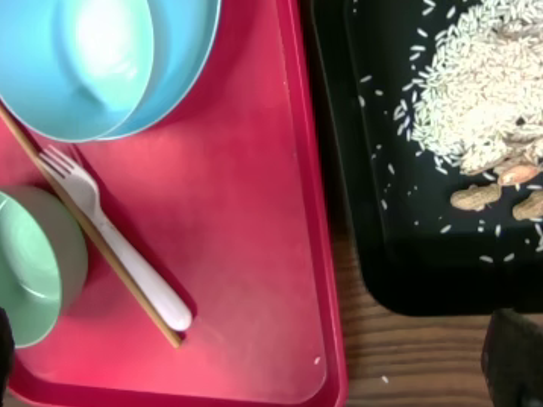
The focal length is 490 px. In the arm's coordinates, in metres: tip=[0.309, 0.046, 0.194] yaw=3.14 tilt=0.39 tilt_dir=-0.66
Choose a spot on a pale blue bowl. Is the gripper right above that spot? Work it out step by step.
Pale blue bowl: pixel (64, 9)
Going straight down, the gripper lands at: (352, 154)
Offset right in the image ≈ -0.193 m
Offset up in the image ≈ 0.081 m
Image right, in the arm's axes = (cos(yaw), sin(yaw)) = (cos(3.14), sin(3.14)) = (-1.000, 0.002)
Image up, in the arm's axes = (-sin(yaw), cos(yaw)) = (-0.002, -1.000)
Move = offset right · image right + offset up · image up = -0.193 · (-1.000, 0.002) + 0.081 · (-0.002, -1.000) = (0.193, -0.081) m
New position = tip + move = (0.309, 0.046) + (0.193, -0.081) = (0.502, -0.035) m
Length of the move = √(0.193² + (-0.081)²) = 0.209 m
Lined up (within 0.02 m)? 0.209 ≥ 0.02, so no
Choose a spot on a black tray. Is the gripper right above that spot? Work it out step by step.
Black tray: pixel (428, 278)
Going straight down, the gripper lands at: (352, 154)
Offset right in the image ≈ 0.045 m
Offset up in the image ≈ -0.073 m
Image right, in the arm's axes = (cos(yaw), sin(yaw)) = (cos(3.14), sin(3.14)) = (-1.000, 0.002)
Image up, in the arm's axes = (-sin(yaw), cos(yaw)) = (-0.002, -1.000)
Move = offset right · image right + offset up · image up = 0.045 · (-1.000, 0.002) + (-0.073) · (-0.002, -1.000) = (-0.045, 0.073) m
New position = tip + move = (0.309, 0.046) + (-0.045, 0.073) = (0.264, 0.119) m
Length of the move = √((-0.045)² + 0.073²) = 0.086 m
Lined up (within 0.02 m)? 0.086 ≥ 0.02, so no
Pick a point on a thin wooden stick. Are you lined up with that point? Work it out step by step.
Thin wooden stick: pixel (88, 227)
Going straight down, the gripper lands at: (352, 154)
Offset right in the image ≈ -0.185 m
Offset up in the image ≈ -0.069 m
Image right, in the arm's axes = (cos(yaw), sin(yaw)) = (cos(3.14), sin(3.14)) = (-1.000, 0.002)
Image up, in the arm's axes = (-sin(yaw), cos(yaw)) = (-0.002, -1.000)
Move = offset right · image right + offset up · image up = -0.185 · (-1.000, 0.002) + (-0.069) · (-0.002, -1.000) = (0.185, 0.069) m
New position = tip + move = (0.309, 0.046) + (0.185, 0.069) = (0.494, 0.115) m
Length of the move = √(0.185² + 0.069²) = 0.197 m
Lined up (within 0.02 m)? 0.197 ≥ 0.02, so no
